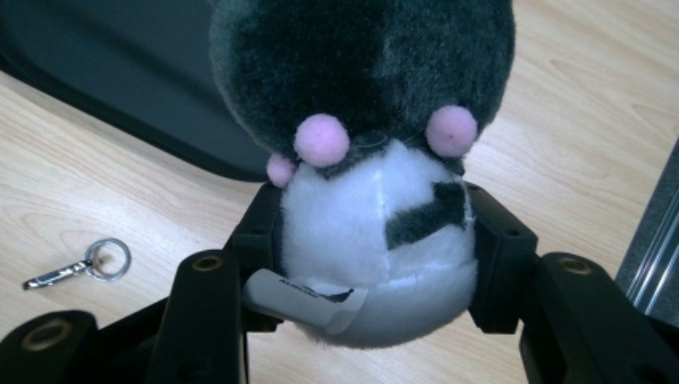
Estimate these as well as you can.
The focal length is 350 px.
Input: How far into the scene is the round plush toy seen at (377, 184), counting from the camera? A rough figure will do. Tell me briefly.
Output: Estimated at 0.06 m.
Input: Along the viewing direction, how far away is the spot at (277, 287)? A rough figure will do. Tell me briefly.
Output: The spot at (277, 287) sits about 0.07 m away.
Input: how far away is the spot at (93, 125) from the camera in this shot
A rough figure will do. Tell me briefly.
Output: 0.26 m, roughly.
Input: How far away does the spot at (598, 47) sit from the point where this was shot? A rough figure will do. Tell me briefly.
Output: That's 0.28 m.
